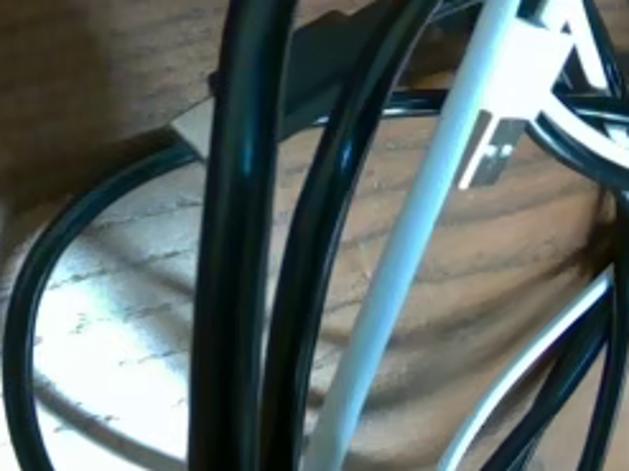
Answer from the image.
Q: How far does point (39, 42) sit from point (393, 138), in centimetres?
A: 6
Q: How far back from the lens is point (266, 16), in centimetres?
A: 7
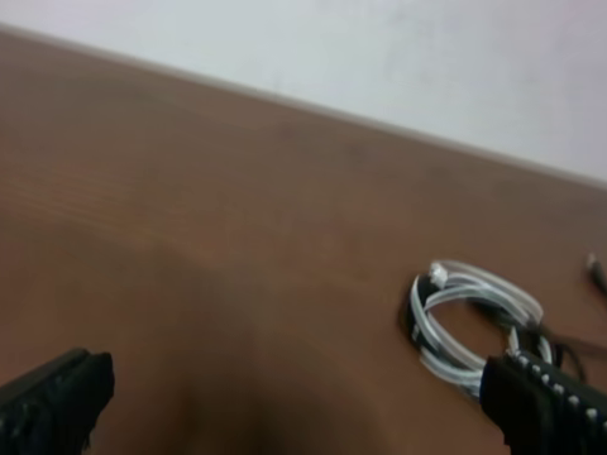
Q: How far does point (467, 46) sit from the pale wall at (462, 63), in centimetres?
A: 2
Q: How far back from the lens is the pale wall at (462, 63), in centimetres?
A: 53
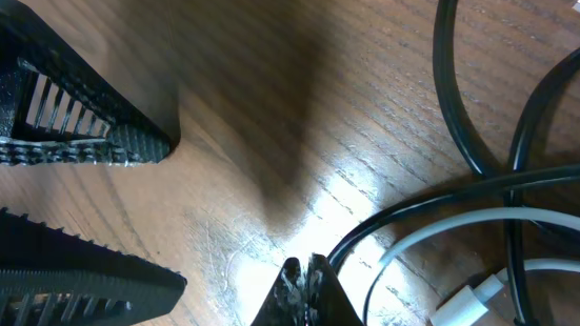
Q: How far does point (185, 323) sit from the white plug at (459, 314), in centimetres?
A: 13
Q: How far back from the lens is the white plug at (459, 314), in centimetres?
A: 11
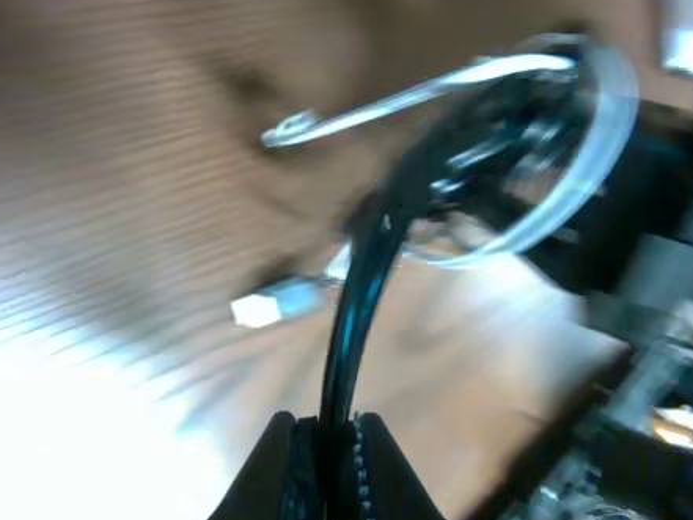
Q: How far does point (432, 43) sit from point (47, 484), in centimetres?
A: 28
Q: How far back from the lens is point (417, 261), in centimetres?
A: 30
